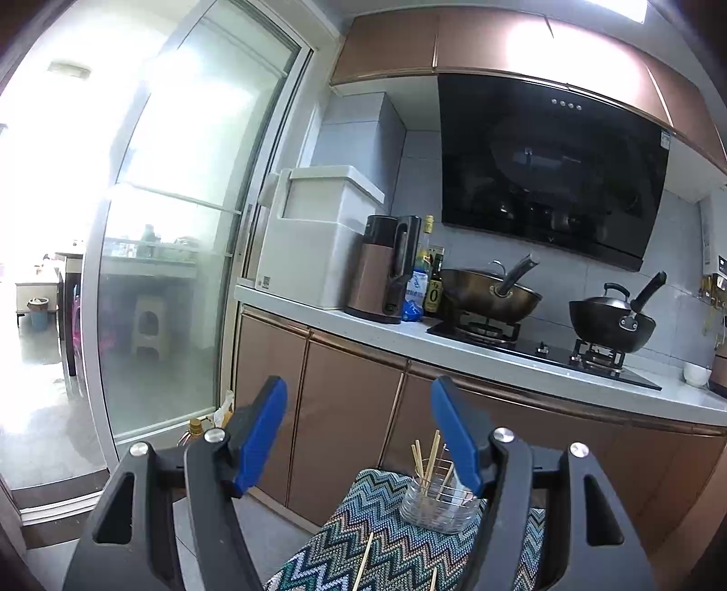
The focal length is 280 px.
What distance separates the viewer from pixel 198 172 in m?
0.735

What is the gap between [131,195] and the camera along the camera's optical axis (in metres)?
0.545

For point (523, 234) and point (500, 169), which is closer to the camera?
point (500, 169)

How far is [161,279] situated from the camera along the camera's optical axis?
724 mm

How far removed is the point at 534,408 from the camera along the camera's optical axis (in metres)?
0.463

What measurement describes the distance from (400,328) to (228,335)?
0.687 metres

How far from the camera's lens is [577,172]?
0.577 meters

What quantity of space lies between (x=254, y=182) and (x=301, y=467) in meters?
0.988

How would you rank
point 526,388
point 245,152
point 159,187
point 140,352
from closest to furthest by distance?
1. point 526,388
2. point 159,187
3. point 140,352
4. point 245,152

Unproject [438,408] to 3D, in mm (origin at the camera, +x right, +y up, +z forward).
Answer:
(32, -41, 104)

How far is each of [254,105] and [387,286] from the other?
2.920 feet

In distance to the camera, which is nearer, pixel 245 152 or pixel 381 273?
pixel 381 273

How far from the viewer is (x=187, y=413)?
2.987 feet

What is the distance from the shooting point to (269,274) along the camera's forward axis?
74.9 cm

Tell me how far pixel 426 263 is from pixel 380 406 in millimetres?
500

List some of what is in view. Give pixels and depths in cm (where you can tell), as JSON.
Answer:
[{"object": "zigzag-patterned cloth", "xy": [386, 546]}, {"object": "clear glass holder", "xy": [436, 505]}, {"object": "sliding glass door", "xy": [159, 273]}, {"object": "kettle", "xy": [386, 273], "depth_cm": 65.6}]

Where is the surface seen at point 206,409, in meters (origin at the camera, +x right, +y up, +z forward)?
(-0.653, -0.438, 0.996)

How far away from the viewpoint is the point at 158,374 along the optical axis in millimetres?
768
